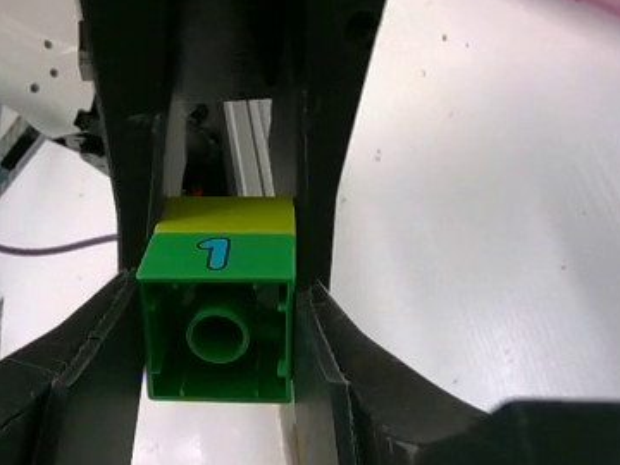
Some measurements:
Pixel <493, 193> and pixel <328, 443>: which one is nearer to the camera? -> Comparing pixel <493, 193> with pixel <328, 443>, the nearer to the camera is pixel <328, 443>.
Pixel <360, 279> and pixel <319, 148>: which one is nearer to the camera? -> Comparing pixel <360, 279> with pixel <319, 148>, the nearer to the camera is pixel <319, 148>.
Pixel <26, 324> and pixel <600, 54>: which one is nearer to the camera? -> Comparing pixel <26, 324> with pixel <600, 54>, the nearer to the camera is pixel <600, 54>.
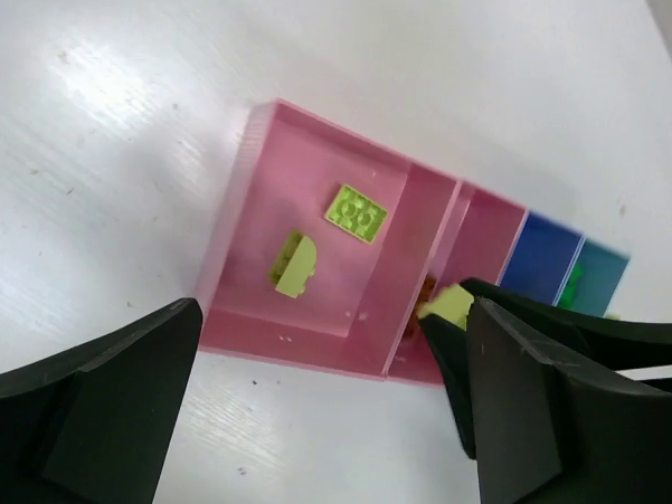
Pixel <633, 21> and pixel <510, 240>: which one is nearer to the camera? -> Comparing pixel <633, 21> with pixel <510, 240>, the nearer to the camera is pixel <510, 240>.
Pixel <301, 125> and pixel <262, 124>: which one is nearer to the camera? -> Comparing pixel <301, 125> with pixel <262, 124>, the nearer to the camera is pixel <262, 124>.
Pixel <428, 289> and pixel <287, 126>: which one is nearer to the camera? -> Comparing pixel <428, 289> with pixel <287, 126>, the nearer to the camera is pixel <287, 126>.
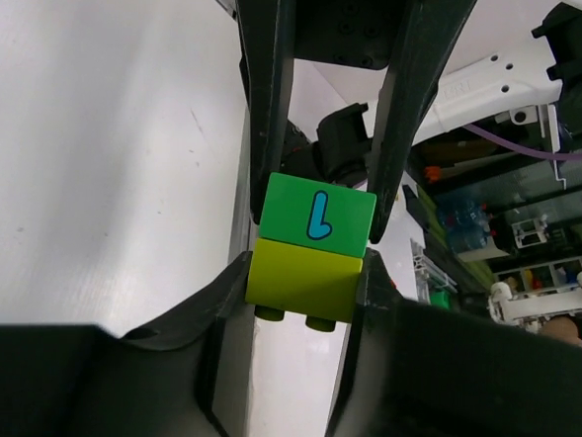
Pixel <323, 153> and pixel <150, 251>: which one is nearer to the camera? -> Comparing pixel <323, 153> with pixel <150, 251>, the nearer to the camera is pixel <150, 251>.
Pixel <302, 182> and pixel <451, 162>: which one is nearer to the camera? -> Comparing pixel <302, 182> with pixel <451, 162>, the nearer to the camera is pixel <302, 182>.
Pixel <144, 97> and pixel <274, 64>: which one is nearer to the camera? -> Comparing pixel <144, 97> with pixel <274, 64>, the nearer to the camera is pixel <274, 64>.
